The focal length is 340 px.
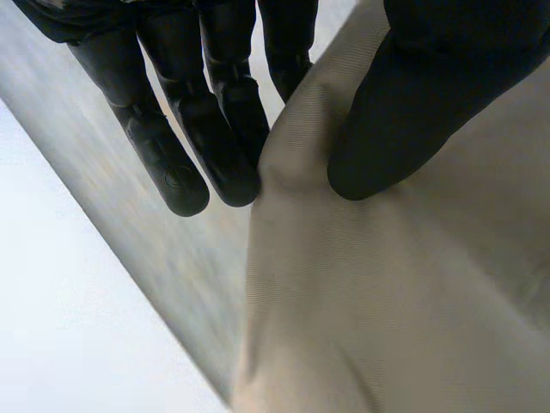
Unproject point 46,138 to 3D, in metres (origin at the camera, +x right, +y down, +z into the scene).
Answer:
(-0.421, -0.131, 0.614)

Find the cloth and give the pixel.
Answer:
[387,301]

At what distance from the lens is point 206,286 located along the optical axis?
52.7cm

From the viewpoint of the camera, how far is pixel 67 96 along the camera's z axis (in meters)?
0.61

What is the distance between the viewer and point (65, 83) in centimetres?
61.2

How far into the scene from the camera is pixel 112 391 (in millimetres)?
513

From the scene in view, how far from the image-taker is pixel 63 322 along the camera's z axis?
533mm

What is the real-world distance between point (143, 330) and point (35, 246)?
0.22 m

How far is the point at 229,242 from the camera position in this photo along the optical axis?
1.721 ft

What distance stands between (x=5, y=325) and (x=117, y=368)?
0.18 meters

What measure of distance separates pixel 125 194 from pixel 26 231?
165 millimetres

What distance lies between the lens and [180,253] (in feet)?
1.77

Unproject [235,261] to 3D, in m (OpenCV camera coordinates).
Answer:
(-0.061, 0.080, 0.520)

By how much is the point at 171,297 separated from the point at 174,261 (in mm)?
56

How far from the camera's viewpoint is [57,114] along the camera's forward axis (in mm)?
612
